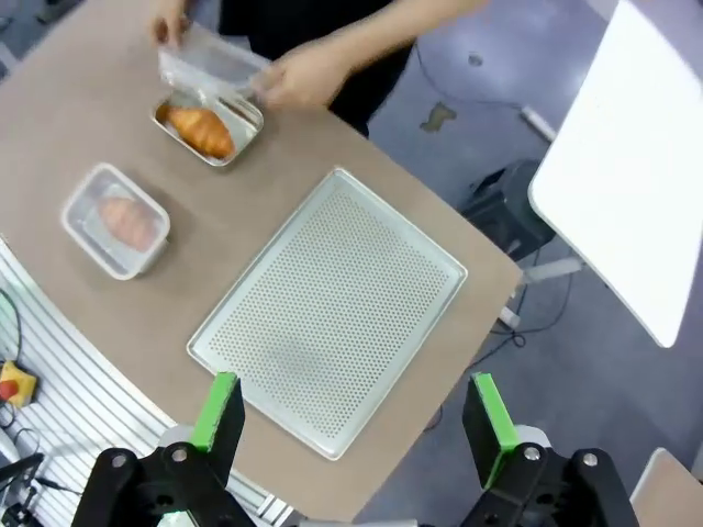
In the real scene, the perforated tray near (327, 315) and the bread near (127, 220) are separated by 36.9 centimetres, point to point.
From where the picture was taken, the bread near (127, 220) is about 57.2 centimetres away.
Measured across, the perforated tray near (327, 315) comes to 40.9 centimetres.
